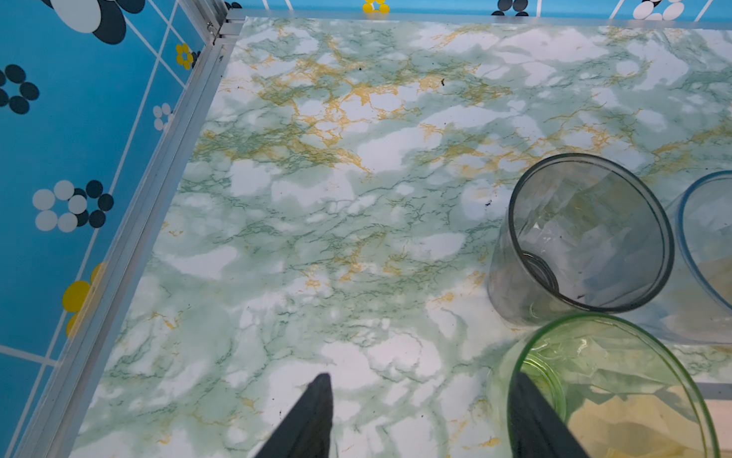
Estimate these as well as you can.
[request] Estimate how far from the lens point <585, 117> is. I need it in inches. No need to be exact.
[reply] Approx. 14 in.
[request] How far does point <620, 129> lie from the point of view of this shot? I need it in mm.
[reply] Approx. 332 mm.
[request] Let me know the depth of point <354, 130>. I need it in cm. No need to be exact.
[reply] Approx. 38 cm.
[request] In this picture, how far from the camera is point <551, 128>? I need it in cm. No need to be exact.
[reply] Approx. 35 cm.
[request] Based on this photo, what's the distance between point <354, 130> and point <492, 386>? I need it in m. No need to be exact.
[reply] Approx. 0.28 m.
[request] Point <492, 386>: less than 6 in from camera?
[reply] No.
